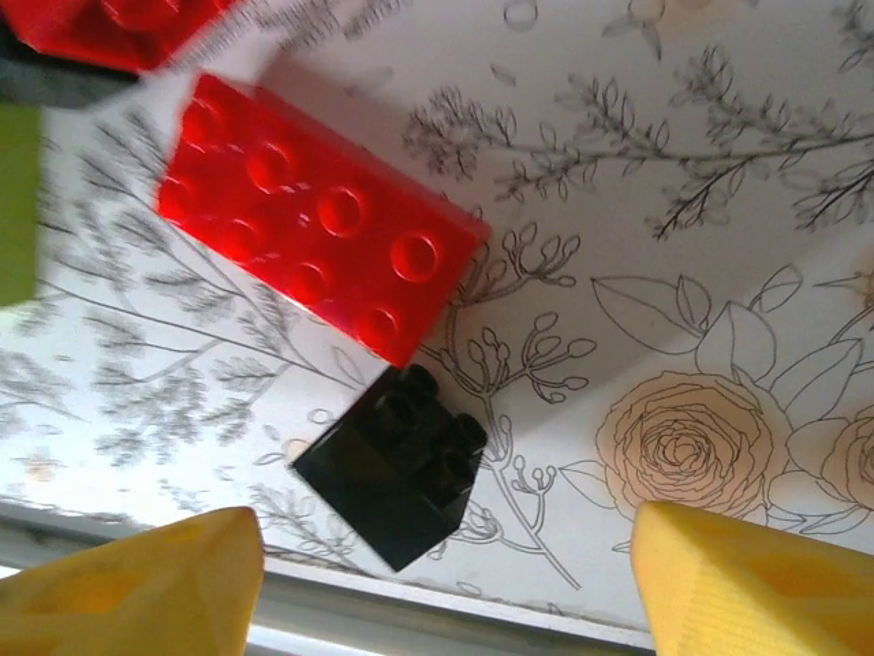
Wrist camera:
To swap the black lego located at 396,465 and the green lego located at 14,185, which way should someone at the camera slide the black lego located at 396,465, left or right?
left

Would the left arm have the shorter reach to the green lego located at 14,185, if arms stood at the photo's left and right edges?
yes

